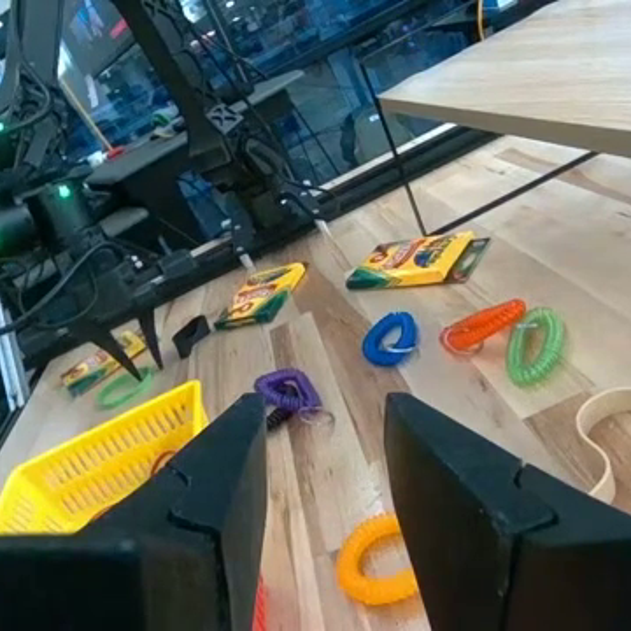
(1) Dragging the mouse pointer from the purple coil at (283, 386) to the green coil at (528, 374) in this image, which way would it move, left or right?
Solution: right
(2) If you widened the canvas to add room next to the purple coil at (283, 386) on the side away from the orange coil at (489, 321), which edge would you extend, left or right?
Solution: left
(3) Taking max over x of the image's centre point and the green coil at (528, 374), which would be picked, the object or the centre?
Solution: the object
